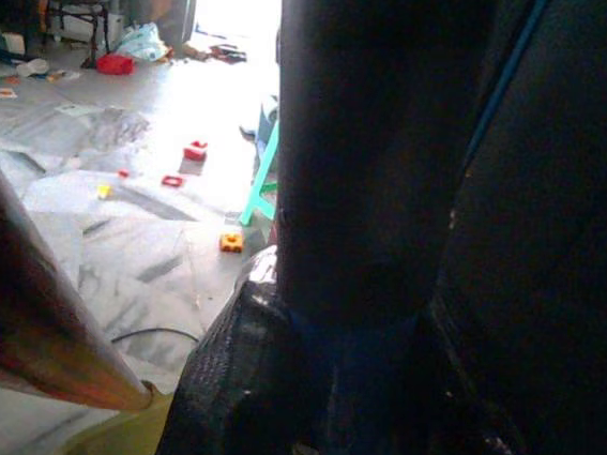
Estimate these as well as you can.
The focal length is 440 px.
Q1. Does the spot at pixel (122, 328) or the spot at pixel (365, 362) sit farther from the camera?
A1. spot at pixel (122, 328)

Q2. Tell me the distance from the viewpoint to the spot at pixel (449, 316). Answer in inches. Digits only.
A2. 2.7

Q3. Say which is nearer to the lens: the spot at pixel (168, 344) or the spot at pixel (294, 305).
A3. spot at pixel (294, 305)

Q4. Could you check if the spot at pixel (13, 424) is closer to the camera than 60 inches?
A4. Yep.

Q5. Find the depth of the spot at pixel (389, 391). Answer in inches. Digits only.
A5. 2.8

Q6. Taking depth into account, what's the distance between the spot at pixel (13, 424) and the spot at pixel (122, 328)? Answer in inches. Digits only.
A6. 11.3

